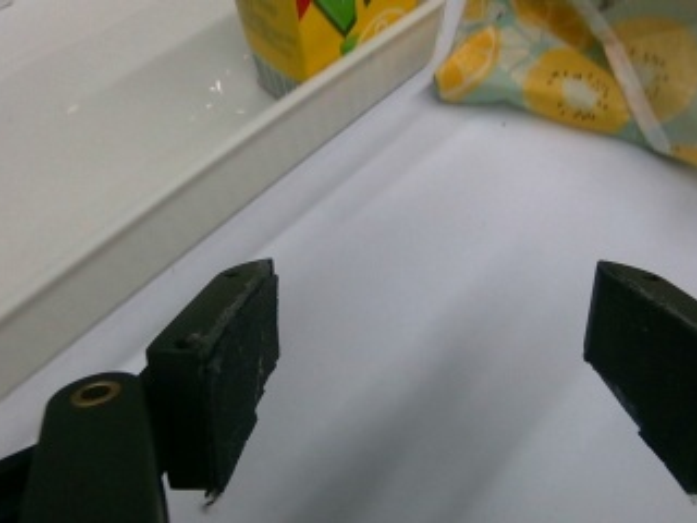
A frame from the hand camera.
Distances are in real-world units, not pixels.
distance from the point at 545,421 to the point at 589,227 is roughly three inches
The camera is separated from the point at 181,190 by six inches.
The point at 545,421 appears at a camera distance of six inches.
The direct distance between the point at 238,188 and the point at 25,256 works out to four inches.
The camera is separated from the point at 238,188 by seven inches.
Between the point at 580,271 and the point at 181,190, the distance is six inches.
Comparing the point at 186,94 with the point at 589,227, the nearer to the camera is the point at 589,227.
